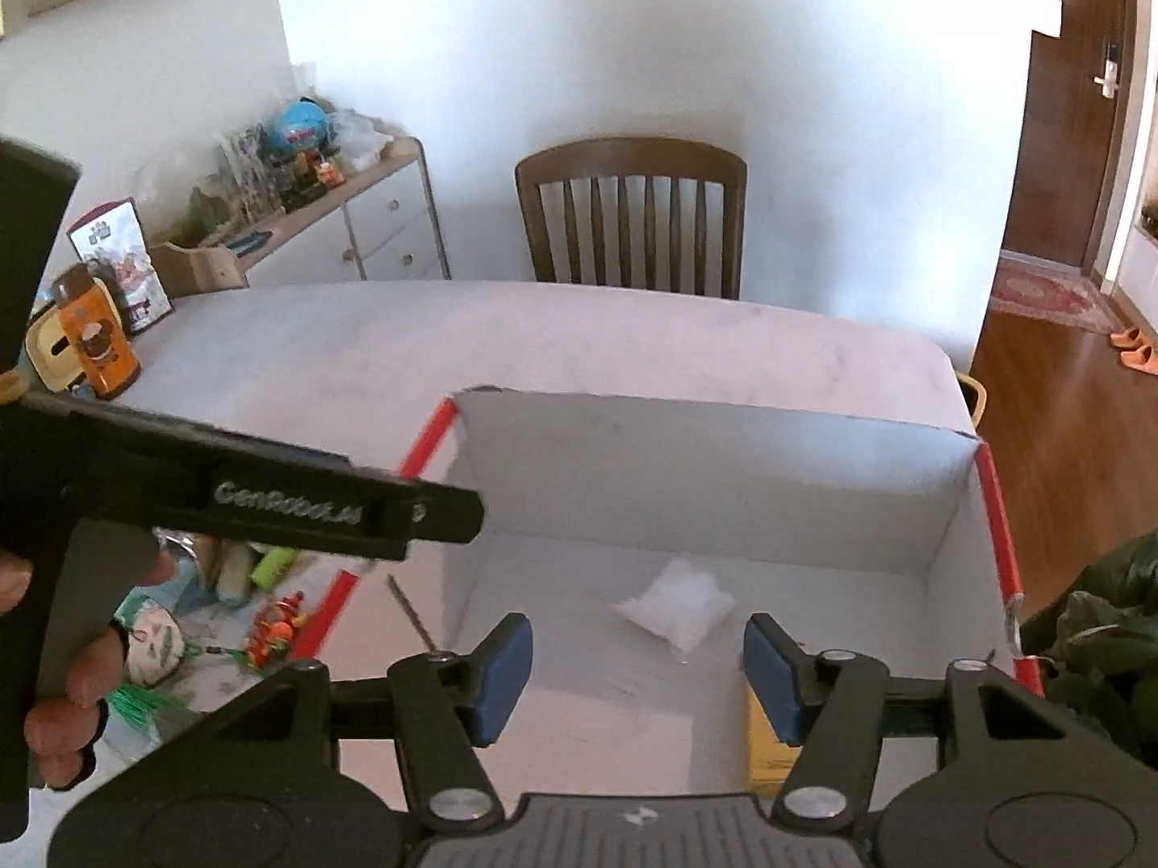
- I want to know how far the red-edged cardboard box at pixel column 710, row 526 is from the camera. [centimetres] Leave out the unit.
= 34.2
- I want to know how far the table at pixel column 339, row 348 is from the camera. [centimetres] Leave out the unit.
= 58.5
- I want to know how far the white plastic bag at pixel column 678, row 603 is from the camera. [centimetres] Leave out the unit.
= 31.3
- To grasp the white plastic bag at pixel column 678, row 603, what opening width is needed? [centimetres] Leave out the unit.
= 4.7
